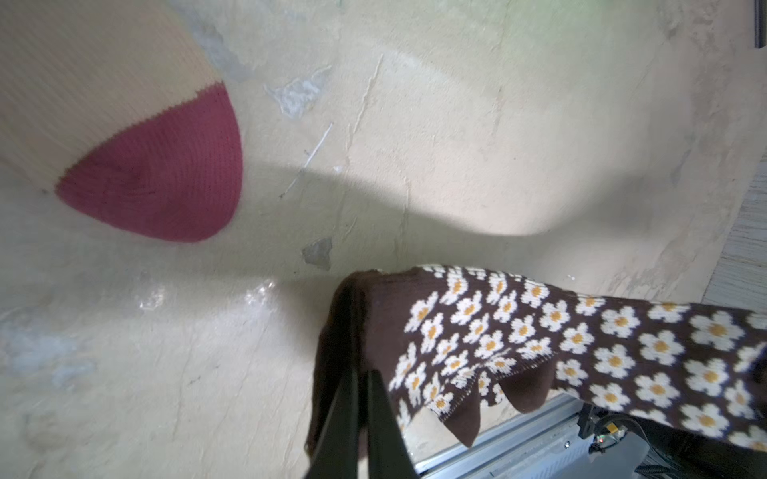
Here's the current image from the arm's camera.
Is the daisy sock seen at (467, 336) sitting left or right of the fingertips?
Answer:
Right.
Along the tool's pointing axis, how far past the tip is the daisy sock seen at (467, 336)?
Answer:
About 1.9 inches.
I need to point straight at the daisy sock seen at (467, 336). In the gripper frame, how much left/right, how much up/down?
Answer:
Right 2.1 inches and down 1.2 inches.
